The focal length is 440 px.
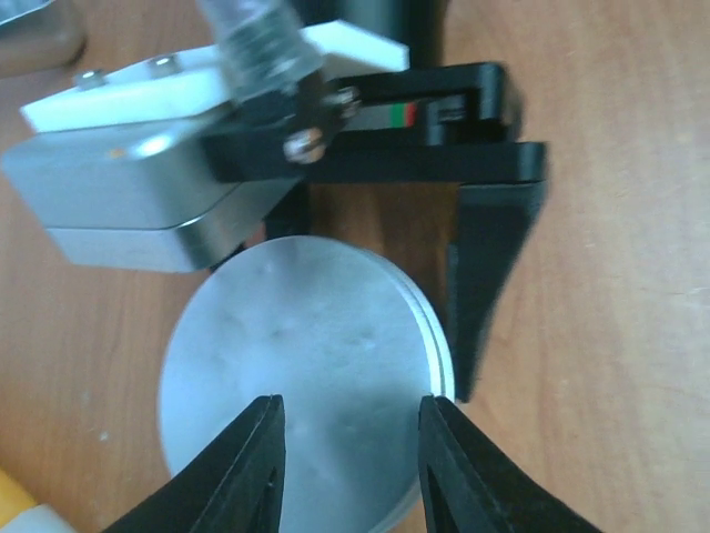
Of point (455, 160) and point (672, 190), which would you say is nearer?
point (455, 160)

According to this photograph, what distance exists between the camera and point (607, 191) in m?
0.163

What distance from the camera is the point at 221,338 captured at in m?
0.124

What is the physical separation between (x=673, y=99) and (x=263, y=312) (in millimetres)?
170

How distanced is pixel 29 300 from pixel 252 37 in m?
0.266

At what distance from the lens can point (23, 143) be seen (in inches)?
3.03

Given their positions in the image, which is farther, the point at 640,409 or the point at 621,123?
the point at 621,123

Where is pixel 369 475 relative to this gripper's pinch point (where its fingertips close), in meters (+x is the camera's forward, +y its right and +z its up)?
(0.006, 0.004, -0.014)

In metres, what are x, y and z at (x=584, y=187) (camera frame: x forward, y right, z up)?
(0.166, 0.090, 0.031)

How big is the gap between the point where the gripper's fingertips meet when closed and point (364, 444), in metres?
0.012

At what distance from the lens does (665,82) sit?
16.5cm

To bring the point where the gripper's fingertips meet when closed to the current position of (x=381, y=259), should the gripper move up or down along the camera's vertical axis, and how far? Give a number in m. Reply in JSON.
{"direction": "up", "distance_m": 0.037}

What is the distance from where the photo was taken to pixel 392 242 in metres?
0.187

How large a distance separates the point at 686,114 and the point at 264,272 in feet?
0.538

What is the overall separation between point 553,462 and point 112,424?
0.200 metres

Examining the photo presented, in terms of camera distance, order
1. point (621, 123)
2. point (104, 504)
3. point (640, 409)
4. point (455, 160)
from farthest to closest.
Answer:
point (104, 504) → point (621, 123) → point (640, 409) → point (455, 160)

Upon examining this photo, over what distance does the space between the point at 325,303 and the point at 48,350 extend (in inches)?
8.20

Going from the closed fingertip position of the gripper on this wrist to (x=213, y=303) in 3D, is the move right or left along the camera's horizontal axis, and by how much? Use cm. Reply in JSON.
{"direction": "left", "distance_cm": 4.1}

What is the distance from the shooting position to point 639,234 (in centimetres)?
15.5

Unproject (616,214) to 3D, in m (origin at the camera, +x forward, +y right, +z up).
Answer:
(0.160, 0.099, 0.020)

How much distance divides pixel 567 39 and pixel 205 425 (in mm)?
202

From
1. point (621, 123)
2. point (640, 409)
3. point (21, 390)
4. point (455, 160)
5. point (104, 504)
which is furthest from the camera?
point (21, 390)

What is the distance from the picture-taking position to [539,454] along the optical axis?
0.492 ft

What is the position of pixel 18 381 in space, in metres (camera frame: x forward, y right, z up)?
(0.244, -0.189, -0.064)

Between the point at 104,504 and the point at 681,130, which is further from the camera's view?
the point at 104,504

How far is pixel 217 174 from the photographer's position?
7.1 cm

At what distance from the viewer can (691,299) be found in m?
0.145
